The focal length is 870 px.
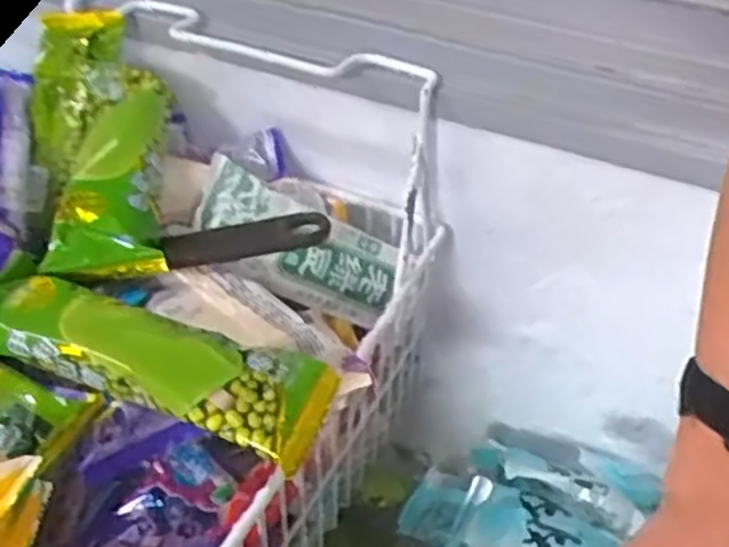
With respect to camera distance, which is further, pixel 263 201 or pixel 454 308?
pixel 454 308

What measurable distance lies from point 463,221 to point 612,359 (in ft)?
0.482

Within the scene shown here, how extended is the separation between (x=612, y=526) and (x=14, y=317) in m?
0.407

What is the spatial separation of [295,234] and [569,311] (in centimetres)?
20.4

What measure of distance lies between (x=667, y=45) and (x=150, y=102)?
1.043 ft

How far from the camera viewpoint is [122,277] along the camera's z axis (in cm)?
48.2

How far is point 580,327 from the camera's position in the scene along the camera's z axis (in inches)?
23.55

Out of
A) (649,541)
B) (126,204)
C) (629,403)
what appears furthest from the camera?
(629,403)

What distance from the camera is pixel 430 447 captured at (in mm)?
725

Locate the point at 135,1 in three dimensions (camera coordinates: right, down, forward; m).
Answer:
(-0.160, -0.190, 0.613)

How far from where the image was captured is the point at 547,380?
63.8 cm

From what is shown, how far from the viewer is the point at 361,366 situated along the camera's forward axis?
0.484m

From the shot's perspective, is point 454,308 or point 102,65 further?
point 454,308

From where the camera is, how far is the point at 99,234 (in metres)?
0.480

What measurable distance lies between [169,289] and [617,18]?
0.298 metres

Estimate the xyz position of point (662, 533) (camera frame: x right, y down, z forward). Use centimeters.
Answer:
(14.3, 12.5, 41.1)

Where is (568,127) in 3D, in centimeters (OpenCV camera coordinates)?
(12.0, -8.6, 50.6)

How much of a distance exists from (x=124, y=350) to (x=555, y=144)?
0.888 ft

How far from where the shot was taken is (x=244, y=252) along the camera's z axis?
503mm

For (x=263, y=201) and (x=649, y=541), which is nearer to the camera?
(x=649, y=541)

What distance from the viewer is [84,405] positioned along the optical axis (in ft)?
1.379

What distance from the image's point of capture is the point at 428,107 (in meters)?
0.530

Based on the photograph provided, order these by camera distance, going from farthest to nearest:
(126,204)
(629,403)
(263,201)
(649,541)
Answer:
1. (629,403)
2. (263,201)
3. (126,204)
4. (649,541)
